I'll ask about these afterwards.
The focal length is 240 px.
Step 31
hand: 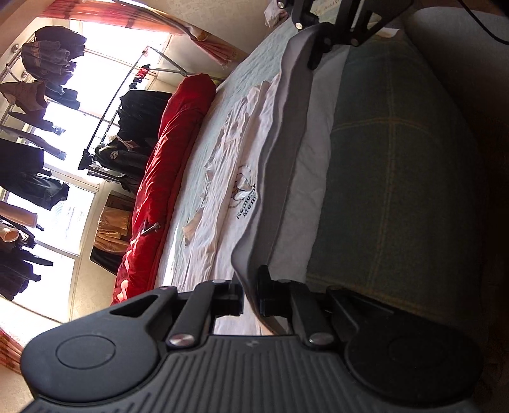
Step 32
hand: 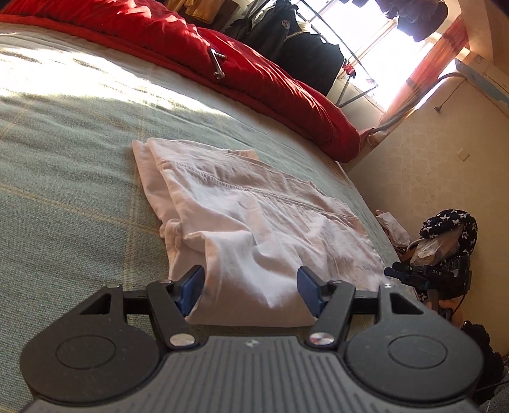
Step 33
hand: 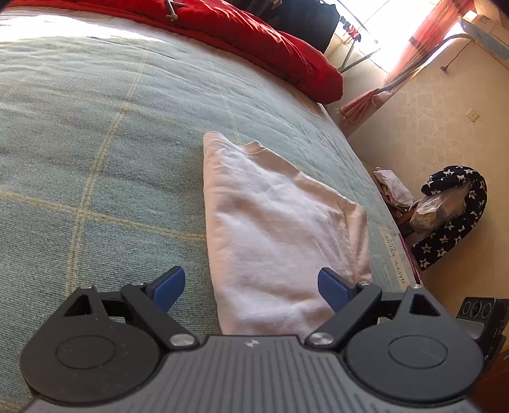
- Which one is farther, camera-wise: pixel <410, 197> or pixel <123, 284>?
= pixel <410, 197>
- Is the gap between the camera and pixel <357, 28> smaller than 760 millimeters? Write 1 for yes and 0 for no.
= 0
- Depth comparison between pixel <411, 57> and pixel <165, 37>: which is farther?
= pixel <411, 57>
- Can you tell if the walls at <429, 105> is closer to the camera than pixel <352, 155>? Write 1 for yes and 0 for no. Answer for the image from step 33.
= 0
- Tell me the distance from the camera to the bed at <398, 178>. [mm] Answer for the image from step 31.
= 156
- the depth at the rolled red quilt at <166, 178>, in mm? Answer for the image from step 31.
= 881
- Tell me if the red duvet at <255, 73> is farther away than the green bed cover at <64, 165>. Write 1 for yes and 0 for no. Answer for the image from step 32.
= 1
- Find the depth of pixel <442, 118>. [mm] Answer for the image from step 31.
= 143
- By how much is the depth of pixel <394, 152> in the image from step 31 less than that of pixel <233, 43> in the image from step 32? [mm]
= 583
